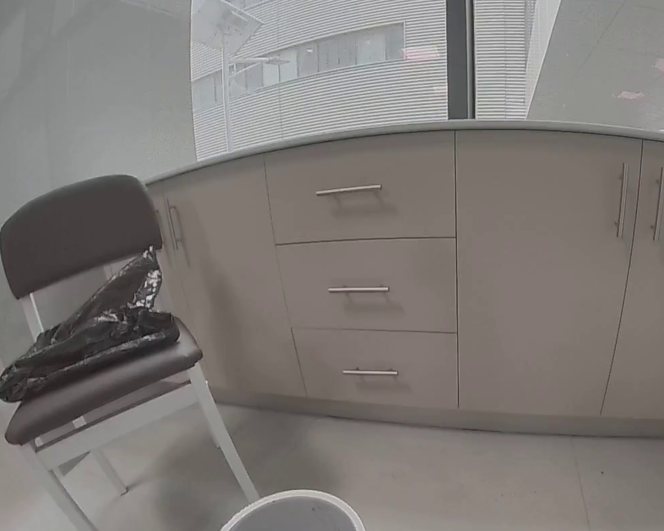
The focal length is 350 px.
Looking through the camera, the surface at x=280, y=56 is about 55.2 in away.
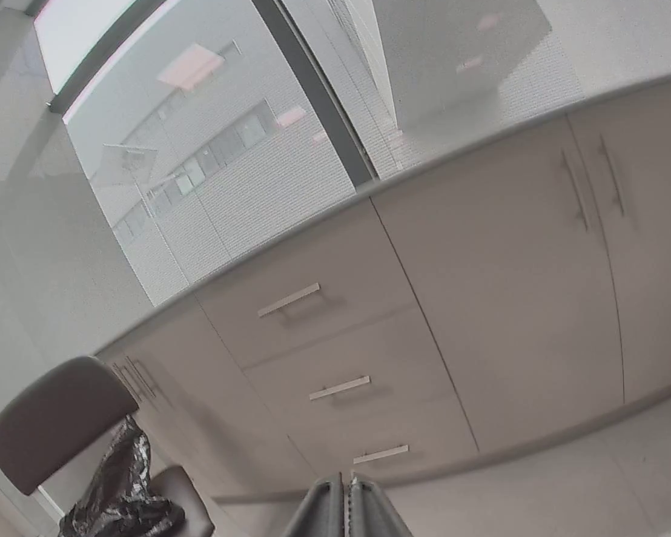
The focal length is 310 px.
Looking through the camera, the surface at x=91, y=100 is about 49.8 in away.
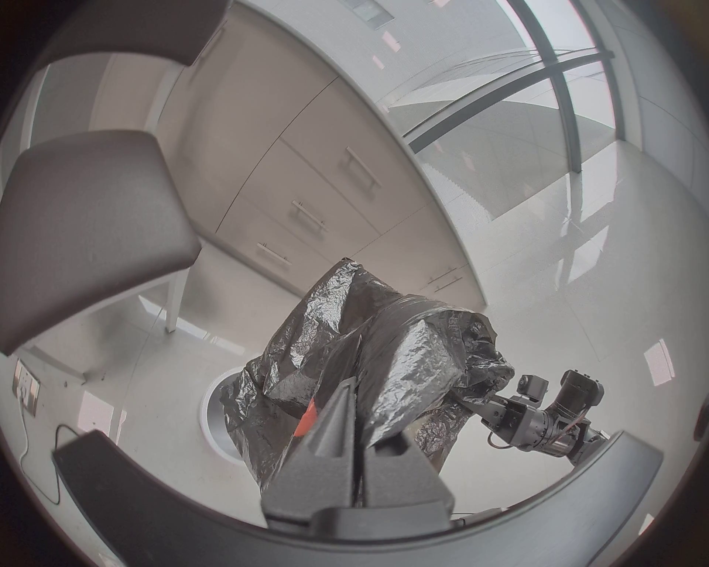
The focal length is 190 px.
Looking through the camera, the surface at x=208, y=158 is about 16.7 in away.
